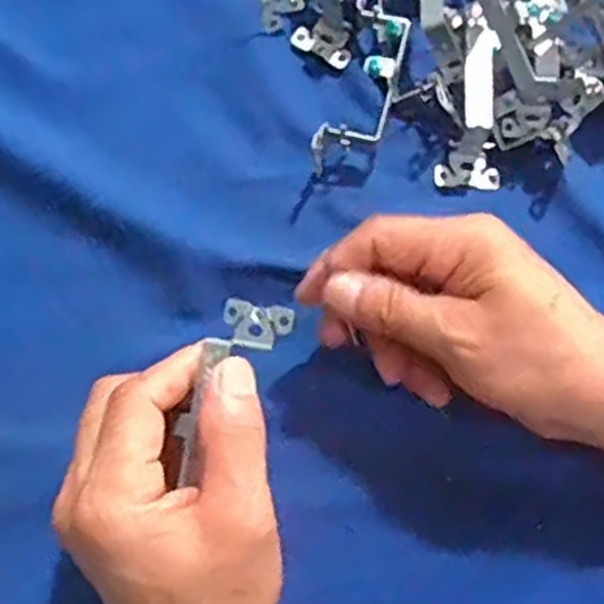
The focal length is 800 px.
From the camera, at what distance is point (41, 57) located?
16.96 inches

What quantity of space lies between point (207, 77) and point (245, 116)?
0.03 m

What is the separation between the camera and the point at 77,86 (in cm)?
42.5

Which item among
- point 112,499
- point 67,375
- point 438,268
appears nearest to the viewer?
point 112,499

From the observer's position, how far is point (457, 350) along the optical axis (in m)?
0.31

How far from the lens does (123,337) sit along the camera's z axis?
1.248 ft

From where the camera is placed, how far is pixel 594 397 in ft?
0.99

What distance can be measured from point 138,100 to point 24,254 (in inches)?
3.87

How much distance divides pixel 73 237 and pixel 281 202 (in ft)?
0.34

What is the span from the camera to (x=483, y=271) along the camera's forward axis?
1.013 ft

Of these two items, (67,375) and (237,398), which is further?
(67,375)

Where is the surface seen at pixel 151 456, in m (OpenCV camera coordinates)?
(-0.054, 0.056, 0.289)

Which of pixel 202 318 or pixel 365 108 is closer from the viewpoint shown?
pixel 202 318

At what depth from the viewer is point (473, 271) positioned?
0.31m

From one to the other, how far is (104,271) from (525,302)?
7.90 inches

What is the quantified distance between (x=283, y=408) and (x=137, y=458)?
108mm

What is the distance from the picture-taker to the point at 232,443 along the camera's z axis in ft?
0.96

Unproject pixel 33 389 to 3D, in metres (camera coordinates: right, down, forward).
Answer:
(-0.123, 0.041, 0.377)

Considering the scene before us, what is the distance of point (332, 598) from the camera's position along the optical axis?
1.619 ft

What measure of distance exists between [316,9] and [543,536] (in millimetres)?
298

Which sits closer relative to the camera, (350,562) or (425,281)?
(425,281)

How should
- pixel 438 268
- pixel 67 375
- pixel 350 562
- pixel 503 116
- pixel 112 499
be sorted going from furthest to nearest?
pixel 350 562 > pixel 503 116 > pixel 67 375 > pixel 438 268 > pixel 112 499

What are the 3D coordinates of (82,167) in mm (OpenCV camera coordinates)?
(-108, -66, 409)
